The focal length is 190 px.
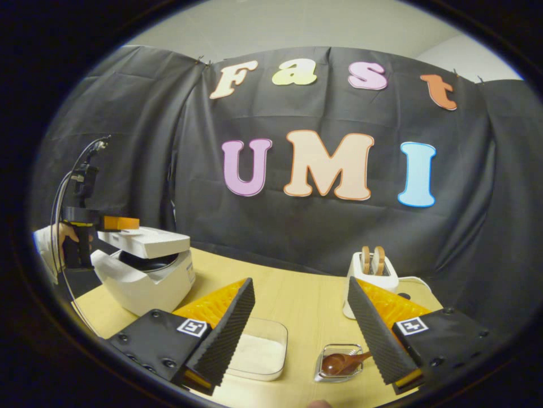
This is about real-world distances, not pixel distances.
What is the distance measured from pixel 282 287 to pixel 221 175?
0.67 metres

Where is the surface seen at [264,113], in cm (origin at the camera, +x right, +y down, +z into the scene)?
(-5.3, -52.1, 83.0)

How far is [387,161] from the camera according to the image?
25.98 inches

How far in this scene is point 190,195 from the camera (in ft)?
3.31

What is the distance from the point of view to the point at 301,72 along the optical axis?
0.76m

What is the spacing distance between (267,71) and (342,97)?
0.51 m

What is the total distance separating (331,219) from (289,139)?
1.504 ft

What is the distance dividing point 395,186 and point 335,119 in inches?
17.83

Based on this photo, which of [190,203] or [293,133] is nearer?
[293,133]

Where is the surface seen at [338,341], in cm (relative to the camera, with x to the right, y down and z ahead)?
(15.4, 41.9, 32.6)

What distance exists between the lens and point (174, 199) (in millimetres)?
1046

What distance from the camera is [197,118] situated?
94.7cm

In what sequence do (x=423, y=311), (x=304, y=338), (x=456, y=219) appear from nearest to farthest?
(x=423, y=311) → (x=304, y=338) → (x=456, y=219)

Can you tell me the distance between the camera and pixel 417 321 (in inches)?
1.96

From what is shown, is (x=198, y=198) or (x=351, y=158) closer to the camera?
(x=351, y=158)

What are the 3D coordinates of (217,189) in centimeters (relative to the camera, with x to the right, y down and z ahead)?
(-29.1, -8.6, 94.3)

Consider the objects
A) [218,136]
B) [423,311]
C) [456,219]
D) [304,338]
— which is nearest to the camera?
[423,311]

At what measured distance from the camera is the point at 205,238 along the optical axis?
100.1 cm

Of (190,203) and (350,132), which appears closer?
(350,132)

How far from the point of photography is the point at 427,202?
1.890 ft

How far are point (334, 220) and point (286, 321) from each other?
0.52 metres

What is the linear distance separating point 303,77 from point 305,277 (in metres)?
1.13

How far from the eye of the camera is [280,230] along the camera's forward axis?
2.839 ft
